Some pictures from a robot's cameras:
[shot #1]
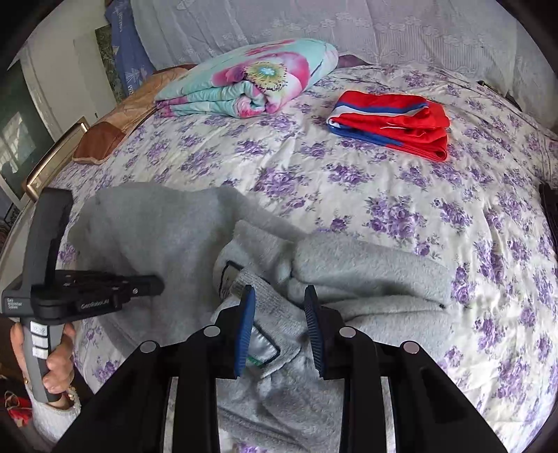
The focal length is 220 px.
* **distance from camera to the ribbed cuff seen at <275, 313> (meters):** 0.148
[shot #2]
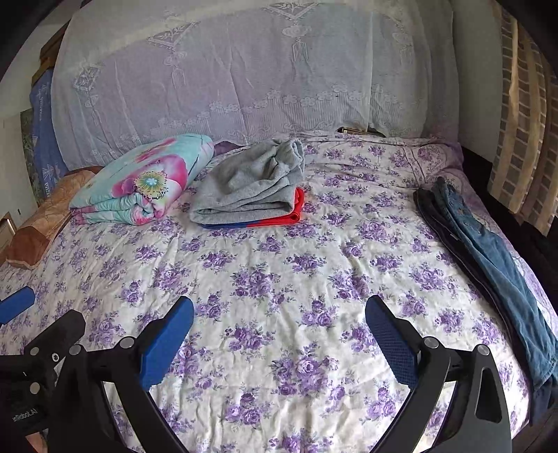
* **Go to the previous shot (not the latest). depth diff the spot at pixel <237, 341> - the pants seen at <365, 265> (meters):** -0.073
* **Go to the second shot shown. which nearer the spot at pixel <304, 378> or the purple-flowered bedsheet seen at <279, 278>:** spot at pixel <304, 378>
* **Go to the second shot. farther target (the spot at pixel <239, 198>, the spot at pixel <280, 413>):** spot at pixel <239, 198>
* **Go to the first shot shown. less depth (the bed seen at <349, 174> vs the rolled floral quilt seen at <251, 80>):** bed
